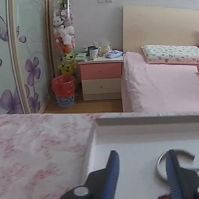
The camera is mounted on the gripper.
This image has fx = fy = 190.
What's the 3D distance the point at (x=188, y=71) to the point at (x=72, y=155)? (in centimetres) 150.0 centimetres
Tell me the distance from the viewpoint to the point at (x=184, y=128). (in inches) 11.3 inches
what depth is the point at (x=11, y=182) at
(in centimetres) 22.8 centimetres
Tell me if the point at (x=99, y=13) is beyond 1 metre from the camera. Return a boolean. True
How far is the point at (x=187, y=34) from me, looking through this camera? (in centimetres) 191.8 centimetres
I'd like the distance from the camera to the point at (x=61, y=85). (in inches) 74.4 inches
